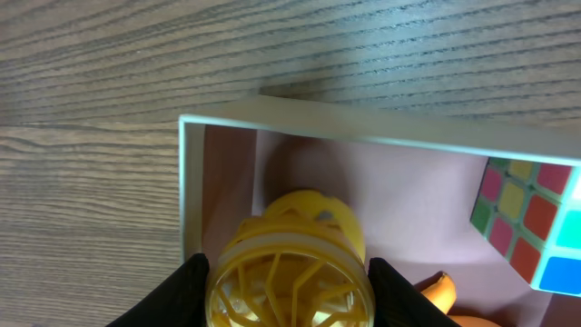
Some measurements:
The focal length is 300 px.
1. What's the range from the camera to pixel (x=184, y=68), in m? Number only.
0.169
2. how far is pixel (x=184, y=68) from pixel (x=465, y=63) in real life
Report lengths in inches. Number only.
6.0
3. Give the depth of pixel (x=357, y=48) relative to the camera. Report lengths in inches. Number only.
6.1
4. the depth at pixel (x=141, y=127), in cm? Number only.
18.2
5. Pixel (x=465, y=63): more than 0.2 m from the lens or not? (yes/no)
no
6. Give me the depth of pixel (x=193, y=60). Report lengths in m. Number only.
0.167
